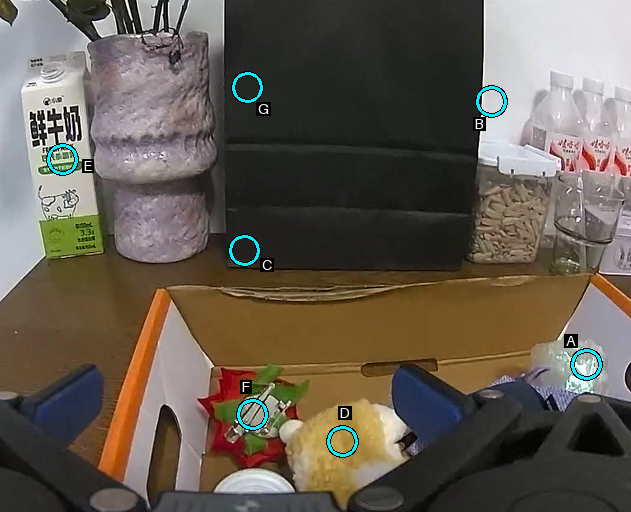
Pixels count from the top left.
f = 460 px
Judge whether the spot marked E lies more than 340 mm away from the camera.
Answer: yep
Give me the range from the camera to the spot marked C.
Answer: approximately 467 mm
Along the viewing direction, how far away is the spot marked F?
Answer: approximately 229 mm
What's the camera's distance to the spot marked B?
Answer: approximately 537 mm
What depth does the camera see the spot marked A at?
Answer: approximately 244 mm
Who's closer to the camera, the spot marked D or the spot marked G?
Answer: the spot marked D
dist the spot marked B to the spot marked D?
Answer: approximately 493 mm
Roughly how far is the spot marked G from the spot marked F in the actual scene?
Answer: approximately 306 mm
